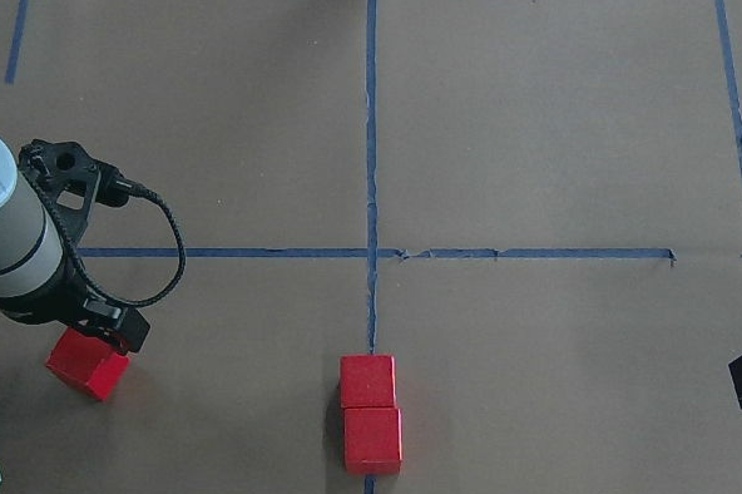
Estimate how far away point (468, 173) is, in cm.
93.2
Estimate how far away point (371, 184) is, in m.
0.928
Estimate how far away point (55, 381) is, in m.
0.847
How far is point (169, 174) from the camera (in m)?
0.930
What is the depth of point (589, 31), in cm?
99.6
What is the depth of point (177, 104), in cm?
96.5
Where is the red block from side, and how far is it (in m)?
(372, 435), 0.779 m
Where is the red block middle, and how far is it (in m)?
(366, 379), 0.794 m
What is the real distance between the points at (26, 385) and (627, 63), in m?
0.725
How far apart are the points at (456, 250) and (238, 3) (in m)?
0.402
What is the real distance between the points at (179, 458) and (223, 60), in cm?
45.5
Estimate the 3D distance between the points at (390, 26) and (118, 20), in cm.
30.9
